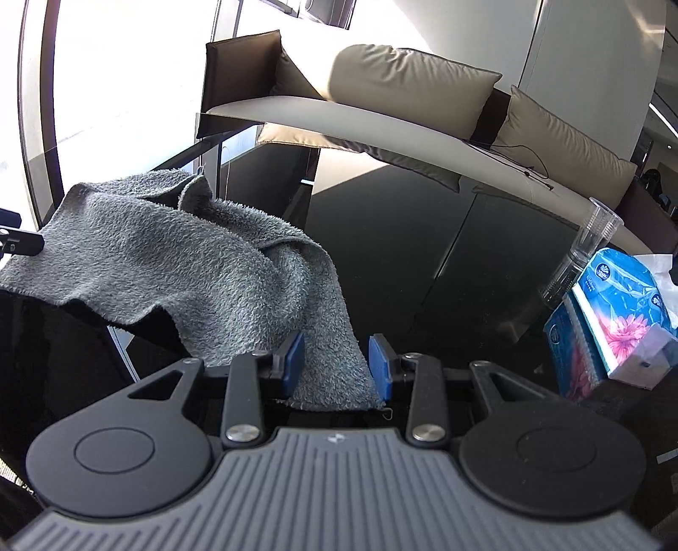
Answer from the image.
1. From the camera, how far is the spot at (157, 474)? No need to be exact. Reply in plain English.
Somewhere near 4 cm.
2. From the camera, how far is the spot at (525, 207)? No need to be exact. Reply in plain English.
Somewhere near 50 cm.
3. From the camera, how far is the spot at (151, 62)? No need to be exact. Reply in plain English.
Somewhere near 120 cm.
